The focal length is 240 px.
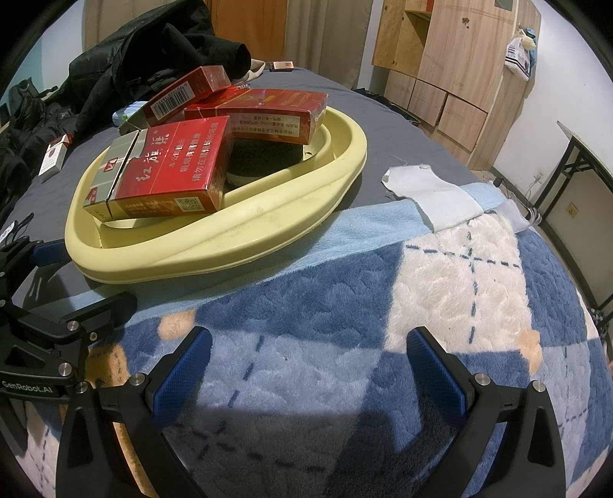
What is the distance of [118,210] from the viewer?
0.10 metres

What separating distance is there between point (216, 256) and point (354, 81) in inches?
95.28

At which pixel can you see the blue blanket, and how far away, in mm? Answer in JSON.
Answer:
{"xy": [307, 307], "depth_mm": 114}

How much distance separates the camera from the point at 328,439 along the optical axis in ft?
0.26

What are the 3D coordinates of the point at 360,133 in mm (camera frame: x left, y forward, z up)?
(-42, 167, 108)

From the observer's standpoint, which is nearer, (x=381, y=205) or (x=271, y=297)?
(x=271, y=297)

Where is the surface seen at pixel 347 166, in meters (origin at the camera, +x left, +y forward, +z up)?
(-0.024, 0.138, 0.063)

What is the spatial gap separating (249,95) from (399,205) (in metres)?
0.13

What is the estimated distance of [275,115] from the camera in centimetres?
11.6

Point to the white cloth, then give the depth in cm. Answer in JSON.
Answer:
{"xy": [429, 191], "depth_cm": 16.5}

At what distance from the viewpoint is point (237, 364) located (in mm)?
99

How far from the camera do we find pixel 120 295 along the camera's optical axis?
0.10 m

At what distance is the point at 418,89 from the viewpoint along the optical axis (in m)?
1.32

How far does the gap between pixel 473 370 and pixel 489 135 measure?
1763 millimetres

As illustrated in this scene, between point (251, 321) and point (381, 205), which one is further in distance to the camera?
point (381, 205)

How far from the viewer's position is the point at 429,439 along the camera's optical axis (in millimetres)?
76

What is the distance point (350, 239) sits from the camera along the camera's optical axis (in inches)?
5.28

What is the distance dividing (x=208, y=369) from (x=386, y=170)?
0.657 feet

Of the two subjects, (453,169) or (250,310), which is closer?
(250,310)
